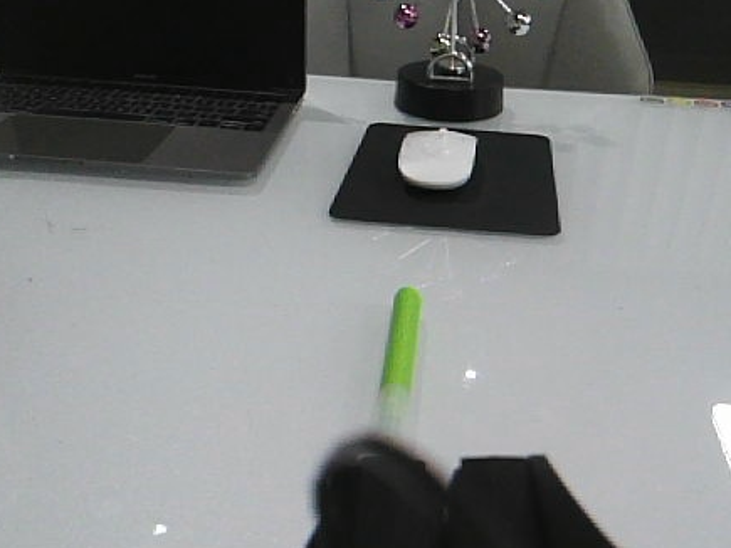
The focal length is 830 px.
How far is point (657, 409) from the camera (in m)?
0.412
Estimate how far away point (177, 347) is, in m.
0.435
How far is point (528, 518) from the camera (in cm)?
10.1
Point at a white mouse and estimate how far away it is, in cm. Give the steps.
Pixel: (437, 160)
Opposite edges: (400, 149), (473, 168)
Apparent size = √((473 - 400)² + (168 - 149)²) = 75 px
Real size ≈ 6.1 cm
Distance = focal length · real size / apparent size = 830 · 6.1 / 75 = 67.5 cm
